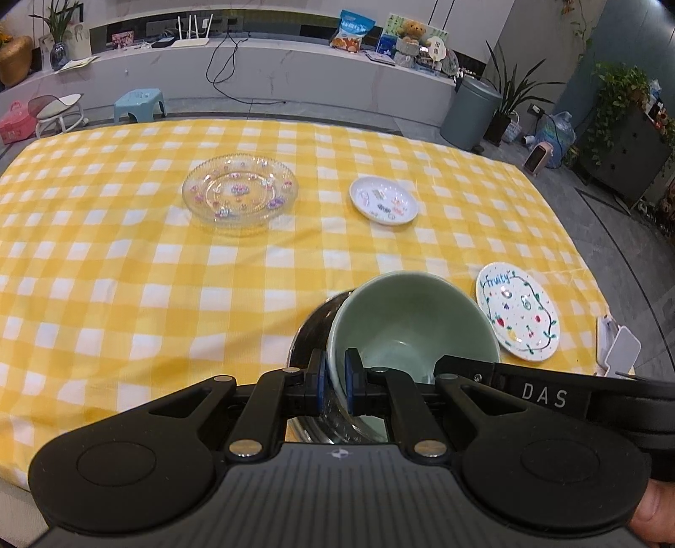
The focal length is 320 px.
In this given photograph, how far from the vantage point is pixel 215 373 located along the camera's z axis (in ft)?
0.806

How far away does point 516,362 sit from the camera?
0.318 m

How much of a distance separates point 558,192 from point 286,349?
7.199 feet

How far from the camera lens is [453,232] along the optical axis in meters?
0.431

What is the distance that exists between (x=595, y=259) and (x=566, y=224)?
0.266 m

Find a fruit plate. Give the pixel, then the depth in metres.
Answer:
(517, 312), 0.358 metres

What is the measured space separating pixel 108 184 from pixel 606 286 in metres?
1.926

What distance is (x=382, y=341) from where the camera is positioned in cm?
18.5

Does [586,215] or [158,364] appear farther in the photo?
[586,215]

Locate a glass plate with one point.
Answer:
(240,194)

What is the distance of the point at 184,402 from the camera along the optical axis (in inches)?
3.10

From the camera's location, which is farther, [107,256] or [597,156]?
[597,156]

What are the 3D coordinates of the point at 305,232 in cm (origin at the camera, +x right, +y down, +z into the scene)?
(-4.0, -5.8, 36.4)

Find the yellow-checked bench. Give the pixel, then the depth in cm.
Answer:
(126, 274), 27.7 cm

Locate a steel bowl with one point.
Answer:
(314,332)

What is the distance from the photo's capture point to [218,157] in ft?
1.374

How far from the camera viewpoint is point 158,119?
116.9 cm

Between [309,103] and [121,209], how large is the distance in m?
1.477

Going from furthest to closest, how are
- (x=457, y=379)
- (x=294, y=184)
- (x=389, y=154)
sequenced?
(x=389, y=154) > (x=294, y=184) > (x=457, y=379)

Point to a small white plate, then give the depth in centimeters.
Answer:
(383, 201), 42.7 centimeters

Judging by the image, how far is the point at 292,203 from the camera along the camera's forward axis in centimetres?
38.8

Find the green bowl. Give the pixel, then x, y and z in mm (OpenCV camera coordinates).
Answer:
(411,324), at (43, 26, 186)

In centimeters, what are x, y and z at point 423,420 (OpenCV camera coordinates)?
(2.1, 3.4, 7.1)
